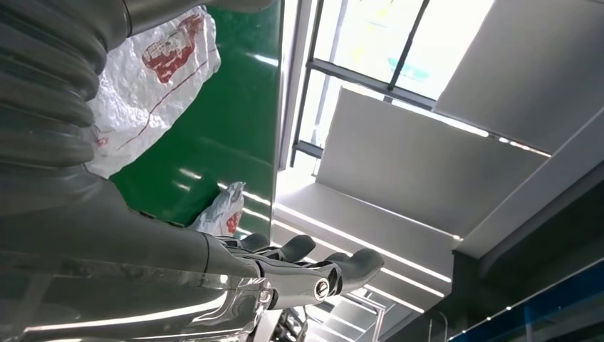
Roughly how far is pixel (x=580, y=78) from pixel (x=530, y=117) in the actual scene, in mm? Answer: Around 407 millimetres
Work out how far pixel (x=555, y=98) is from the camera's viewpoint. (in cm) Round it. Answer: Around 241 centimetres
